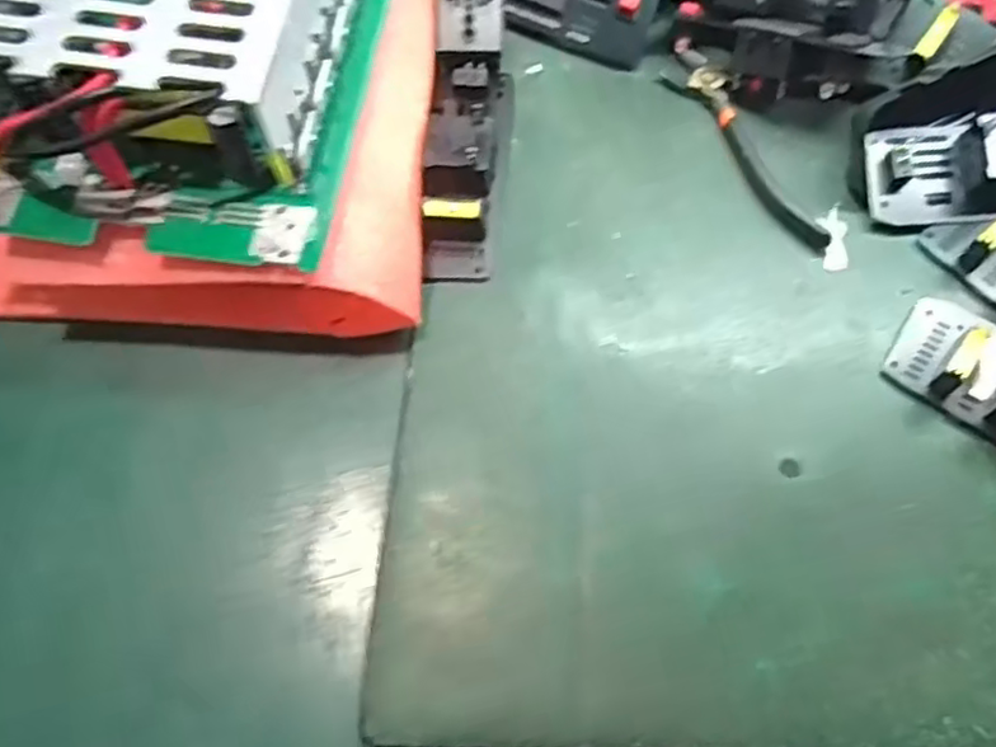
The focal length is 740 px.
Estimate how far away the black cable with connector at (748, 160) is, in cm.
42.5
